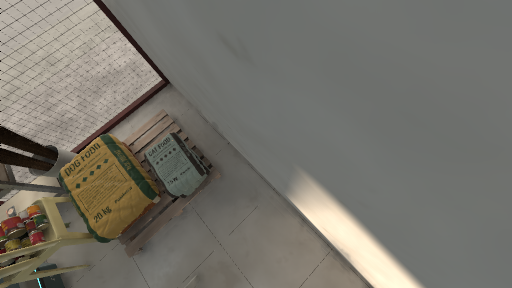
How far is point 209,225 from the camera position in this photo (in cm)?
150.8

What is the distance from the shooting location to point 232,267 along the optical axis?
1.386m

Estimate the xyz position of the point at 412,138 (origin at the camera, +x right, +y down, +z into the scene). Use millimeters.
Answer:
(119, -4, 139)

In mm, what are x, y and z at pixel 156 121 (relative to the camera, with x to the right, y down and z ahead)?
(-986, -223, 1816)

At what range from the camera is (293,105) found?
0.246m

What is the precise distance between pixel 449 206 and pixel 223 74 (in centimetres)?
38.1

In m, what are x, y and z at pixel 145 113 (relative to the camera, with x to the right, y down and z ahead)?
(-1.191, -0.329, 1.977)

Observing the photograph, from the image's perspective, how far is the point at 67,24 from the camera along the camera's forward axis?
8.886ft

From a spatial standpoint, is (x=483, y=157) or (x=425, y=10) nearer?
(x=425, y=10)

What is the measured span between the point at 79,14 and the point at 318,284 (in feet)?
14.814

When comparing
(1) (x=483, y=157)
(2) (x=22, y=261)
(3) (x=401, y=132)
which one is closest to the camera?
(1) (x=483, y=157)

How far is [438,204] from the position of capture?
17.0 centimetres

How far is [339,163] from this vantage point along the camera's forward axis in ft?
0.874

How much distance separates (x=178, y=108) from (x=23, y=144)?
1.138m

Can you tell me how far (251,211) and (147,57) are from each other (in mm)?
1707

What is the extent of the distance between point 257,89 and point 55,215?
1729mm

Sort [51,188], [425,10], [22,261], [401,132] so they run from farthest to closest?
[51,188]
[22,261]
[401,132]
[425,10]

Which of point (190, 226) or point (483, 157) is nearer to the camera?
point (483, 157)

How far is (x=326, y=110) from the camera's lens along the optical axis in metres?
0.197

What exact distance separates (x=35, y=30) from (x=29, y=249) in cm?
356.2

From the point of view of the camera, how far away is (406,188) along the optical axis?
0.189 m

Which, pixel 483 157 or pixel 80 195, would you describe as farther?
pixel 80 195

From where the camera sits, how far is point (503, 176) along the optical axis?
0.110 metres
